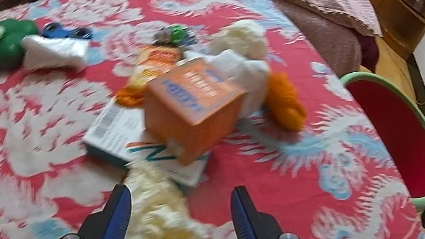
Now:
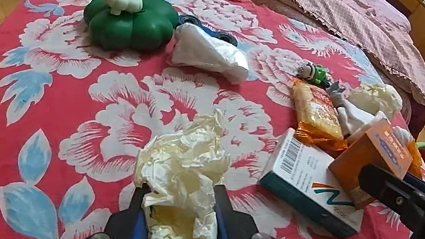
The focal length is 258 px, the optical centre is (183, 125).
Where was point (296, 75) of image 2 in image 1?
[155, 43]
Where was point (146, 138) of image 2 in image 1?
[3, 137]
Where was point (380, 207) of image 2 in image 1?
[259, 154]
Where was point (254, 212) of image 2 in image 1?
[79, 179]
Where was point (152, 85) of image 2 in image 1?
[12, 94]
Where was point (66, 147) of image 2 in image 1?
out of view
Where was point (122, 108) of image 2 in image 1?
out of view
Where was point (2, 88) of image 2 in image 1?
out of view
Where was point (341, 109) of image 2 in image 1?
[179, 62]
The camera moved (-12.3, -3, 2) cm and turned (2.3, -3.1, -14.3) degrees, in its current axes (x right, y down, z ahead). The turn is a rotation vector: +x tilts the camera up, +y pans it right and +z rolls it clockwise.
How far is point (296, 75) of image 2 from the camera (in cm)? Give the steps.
In image 1: (155, 43)
Lens distortion: too large to triangulate
Depth by eye ≈ 27.0 cm
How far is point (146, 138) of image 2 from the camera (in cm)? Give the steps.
In image 1: (3, 137)
Lens distortion: too large to triangulate
Depth by eye ≈ 17.7 cm
